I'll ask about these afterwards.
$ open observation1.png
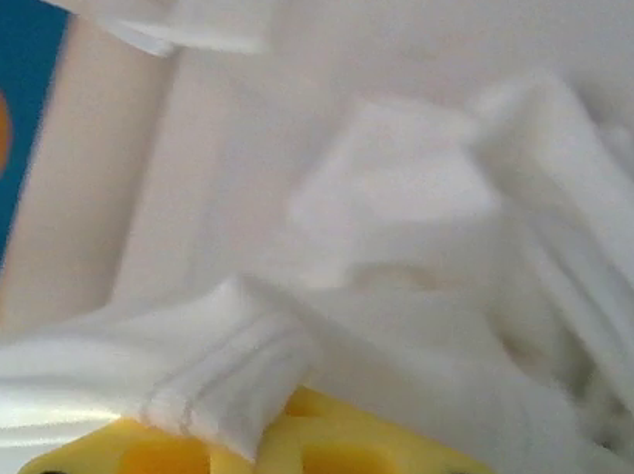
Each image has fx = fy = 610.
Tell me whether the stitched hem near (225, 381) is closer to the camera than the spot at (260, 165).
Yes.
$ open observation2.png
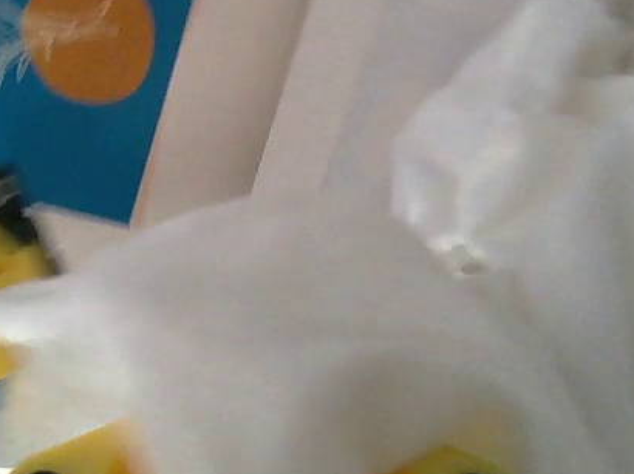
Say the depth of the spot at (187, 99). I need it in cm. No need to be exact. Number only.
75
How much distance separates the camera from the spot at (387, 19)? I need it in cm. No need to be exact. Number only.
53
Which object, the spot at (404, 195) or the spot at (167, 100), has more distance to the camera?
spot at (167, 100)
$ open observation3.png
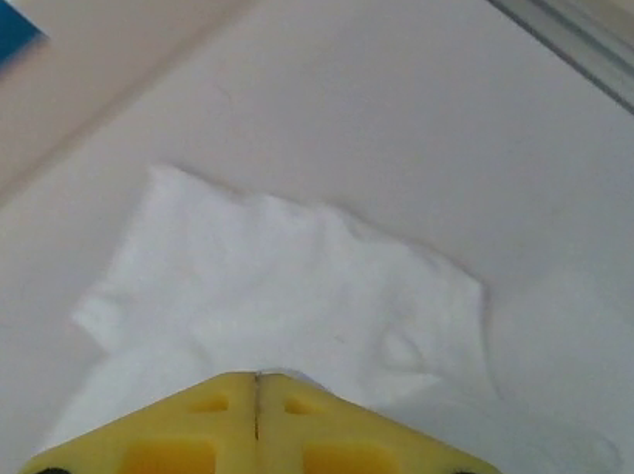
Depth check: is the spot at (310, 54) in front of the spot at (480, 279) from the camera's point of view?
No.
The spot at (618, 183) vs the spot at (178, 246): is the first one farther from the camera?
No.
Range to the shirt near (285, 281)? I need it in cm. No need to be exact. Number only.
51
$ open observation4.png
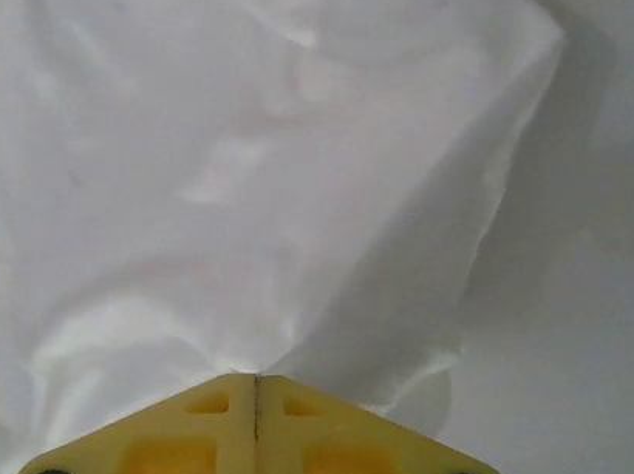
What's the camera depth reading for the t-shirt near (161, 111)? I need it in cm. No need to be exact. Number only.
26
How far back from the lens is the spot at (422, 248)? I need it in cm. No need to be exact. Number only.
20
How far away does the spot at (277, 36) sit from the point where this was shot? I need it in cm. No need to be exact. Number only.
22
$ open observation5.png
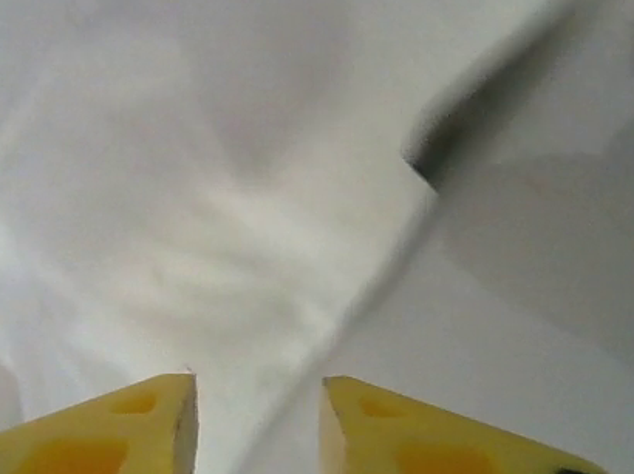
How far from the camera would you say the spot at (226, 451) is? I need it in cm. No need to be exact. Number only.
18
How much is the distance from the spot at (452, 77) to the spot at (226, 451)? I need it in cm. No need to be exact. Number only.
12
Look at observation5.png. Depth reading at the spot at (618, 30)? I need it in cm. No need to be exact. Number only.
11
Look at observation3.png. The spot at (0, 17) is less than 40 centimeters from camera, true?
No.
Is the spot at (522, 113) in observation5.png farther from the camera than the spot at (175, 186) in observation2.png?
No.
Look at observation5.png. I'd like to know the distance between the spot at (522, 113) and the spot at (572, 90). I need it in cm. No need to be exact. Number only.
1
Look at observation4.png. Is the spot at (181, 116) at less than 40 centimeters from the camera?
Yes.
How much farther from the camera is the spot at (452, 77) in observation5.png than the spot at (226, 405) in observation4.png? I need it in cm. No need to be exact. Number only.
4
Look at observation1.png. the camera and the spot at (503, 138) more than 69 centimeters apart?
No.
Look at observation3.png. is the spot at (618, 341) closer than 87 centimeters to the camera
Yes.
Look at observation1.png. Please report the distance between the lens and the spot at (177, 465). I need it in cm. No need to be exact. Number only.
7
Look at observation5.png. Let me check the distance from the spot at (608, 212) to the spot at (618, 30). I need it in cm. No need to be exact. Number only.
3
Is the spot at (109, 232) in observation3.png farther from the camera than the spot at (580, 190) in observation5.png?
Yes.
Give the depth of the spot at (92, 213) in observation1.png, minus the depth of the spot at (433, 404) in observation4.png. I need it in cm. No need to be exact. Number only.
54
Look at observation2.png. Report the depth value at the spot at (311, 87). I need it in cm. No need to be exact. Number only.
66
